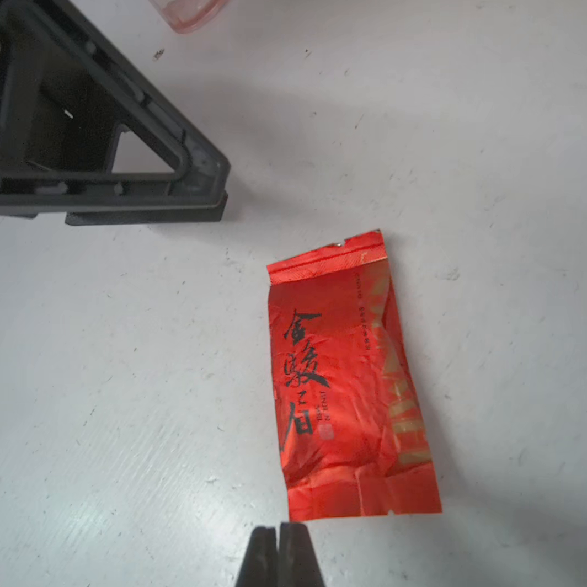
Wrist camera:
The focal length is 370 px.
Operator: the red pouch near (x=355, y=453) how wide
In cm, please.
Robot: ~5.0 cm
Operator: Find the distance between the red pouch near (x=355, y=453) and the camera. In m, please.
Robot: ~0.131 m
